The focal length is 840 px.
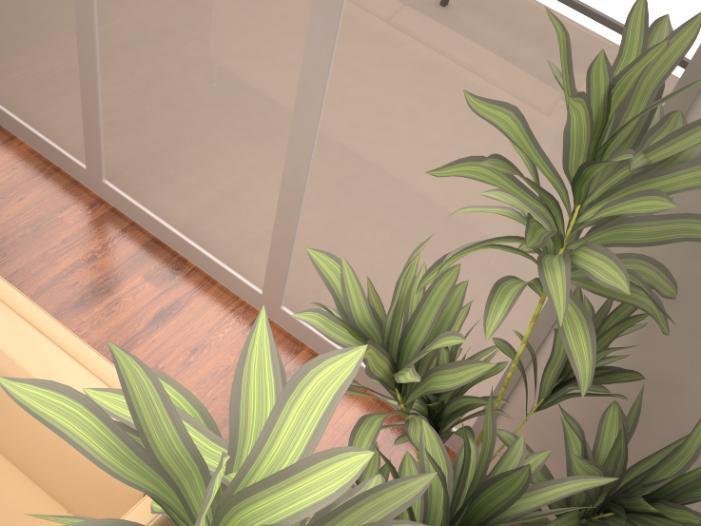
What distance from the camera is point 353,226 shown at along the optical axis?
2.96 meters

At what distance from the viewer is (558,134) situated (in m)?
2.31

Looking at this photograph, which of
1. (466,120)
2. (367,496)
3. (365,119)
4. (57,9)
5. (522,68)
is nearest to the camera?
(367,496)

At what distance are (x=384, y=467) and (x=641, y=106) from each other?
115 centimetres

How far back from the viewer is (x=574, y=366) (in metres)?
1.73

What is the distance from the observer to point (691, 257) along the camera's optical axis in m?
2.26

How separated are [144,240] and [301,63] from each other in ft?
4.54

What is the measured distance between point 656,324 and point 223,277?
6.03ft

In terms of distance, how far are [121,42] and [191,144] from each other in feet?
1.42

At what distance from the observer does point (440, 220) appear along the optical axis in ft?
8.87

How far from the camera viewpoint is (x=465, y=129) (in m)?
2.48

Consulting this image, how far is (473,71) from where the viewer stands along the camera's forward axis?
236 centimetres

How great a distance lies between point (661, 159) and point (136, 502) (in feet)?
4.98

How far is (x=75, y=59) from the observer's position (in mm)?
3409

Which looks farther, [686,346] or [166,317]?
[166,317]

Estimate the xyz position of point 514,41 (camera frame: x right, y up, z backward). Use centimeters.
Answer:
(42, 56, -225)

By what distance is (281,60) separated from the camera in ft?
9.06

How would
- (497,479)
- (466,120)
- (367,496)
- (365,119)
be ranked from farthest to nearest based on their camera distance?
(365,119) > (466,120) > (497,479) > (367,496)

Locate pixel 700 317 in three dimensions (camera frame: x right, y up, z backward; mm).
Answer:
(957, -151, -2336)

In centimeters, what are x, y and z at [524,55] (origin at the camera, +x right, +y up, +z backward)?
(44, 52, -225)

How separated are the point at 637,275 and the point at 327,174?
1369 millimetres

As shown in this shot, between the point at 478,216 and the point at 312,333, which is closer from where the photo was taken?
the point at 478,216

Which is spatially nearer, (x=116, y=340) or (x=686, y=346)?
(x=686, y=346)
